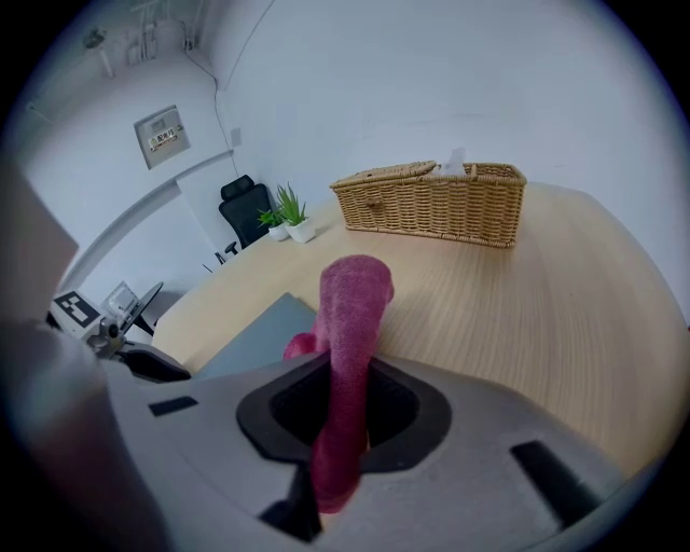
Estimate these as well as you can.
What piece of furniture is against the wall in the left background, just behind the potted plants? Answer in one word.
Chair

The spot at pixel column 280, row 170 — depth (millimetres)?
1212

Q: distance between the pink cloth at column 349, row 308 and the spot at pixel column 280, row 170 (millimetres)?
1530

Depth reading at the pink cloth at column 349, row 308 (millimetres)?
96

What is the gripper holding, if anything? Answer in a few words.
A pinkish-red piece of cloth

distance the spot at pixel column 225, row 166 and the spot at pixel column 307, row 128
In millimetres, please.
1252

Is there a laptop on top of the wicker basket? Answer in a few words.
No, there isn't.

